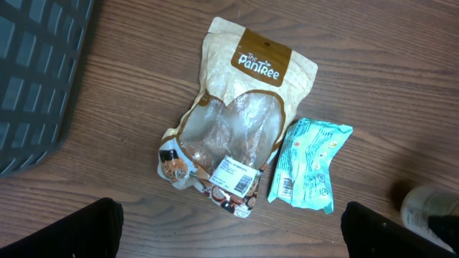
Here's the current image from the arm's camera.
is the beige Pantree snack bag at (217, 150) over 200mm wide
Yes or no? No.
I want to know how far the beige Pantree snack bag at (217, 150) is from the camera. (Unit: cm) 27.6cm.
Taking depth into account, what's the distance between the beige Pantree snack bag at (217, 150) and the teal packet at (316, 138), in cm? 12.2cm.
